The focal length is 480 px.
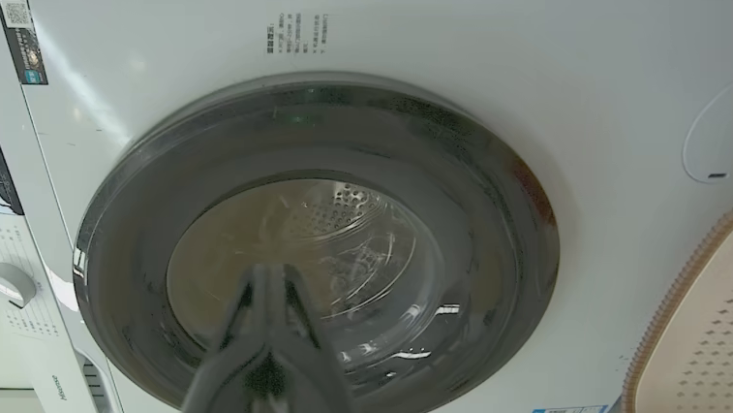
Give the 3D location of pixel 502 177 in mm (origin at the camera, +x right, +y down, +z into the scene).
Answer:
(111, -23, 442)

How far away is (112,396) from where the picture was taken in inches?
22.73

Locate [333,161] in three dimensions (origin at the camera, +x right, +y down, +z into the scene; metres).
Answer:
(-0.029, -0.038, 0.416)

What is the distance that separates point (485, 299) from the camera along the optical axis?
0.54m

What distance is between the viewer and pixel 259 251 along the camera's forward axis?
541 millimetres

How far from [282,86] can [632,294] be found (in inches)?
18.84

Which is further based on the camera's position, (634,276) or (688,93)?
(634,276)

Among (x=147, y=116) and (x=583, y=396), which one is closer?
(x=147, y=116)

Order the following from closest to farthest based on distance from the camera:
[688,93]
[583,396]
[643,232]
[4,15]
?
[4,15] < [688,93] < [643,232] < [583,396]

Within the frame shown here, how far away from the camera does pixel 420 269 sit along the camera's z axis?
1.849 feet

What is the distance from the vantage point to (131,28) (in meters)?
0.35

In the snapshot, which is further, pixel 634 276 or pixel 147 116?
pixel 634 276

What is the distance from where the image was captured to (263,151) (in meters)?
0.39

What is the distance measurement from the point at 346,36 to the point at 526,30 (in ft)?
0.46

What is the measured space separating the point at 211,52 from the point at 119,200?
0.474 ft

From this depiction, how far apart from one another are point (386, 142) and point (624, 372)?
0.52 m

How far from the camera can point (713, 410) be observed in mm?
544

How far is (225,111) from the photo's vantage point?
0.35 m

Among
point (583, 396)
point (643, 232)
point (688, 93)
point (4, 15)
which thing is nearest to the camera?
point (4, 15)

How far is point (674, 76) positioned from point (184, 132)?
0.41 meters

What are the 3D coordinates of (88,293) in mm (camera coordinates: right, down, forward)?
(-278, 86, 433)

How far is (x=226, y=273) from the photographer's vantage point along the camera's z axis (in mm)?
537

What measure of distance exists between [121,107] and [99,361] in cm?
34.8
